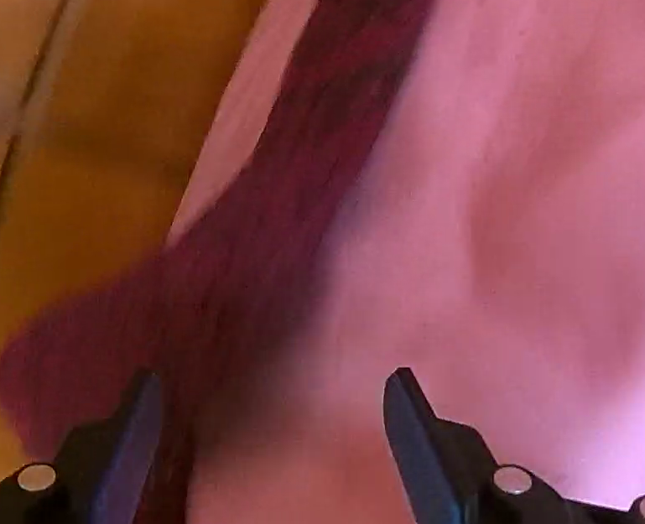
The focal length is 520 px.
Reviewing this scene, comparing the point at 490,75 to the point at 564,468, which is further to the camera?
the point at 490,75

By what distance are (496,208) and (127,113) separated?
0.407m

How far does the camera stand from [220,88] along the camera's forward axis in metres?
0.507

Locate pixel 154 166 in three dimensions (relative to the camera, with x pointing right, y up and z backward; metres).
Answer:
(-0.172, 0.099, -0.509)

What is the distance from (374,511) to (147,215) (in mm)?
424

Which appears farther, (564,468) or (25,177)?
(25,177)

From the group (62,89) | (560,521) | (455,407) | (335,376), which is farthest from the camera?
(62,89)

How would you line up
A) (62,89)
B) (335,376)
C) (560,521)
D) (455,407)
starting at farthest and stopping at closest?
(62,89) > (335,376) > (455,407) > (560,521)

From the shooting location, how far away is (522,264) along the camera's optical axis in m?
0.171

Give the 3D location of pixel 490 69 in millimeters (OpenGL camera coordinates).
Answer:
(73, 81, -202)

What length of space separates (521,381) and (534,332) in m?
0.016

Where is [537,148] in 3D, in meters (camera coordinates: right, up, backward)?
(0.079, 0.041, -0.175)

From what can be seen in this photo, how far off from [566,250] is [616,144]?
39mm

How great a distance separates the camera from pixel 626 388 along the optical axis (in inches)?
5.02

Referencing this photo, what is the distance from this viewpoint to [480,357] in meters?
0.174

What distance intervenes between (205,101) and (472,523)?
498 mm

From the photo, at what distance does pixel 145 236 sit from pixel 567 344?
0.472m

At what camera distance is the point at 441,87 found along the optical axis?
0.225 metres

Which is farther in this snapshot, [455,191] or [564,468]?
[455,191]

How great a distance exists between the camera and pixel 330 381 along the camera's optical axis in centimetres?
23.2

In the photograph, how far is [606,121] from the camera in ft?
0.488

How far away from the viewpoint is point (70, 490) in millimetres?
75

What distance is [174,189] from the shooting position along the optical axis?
20.83 inches
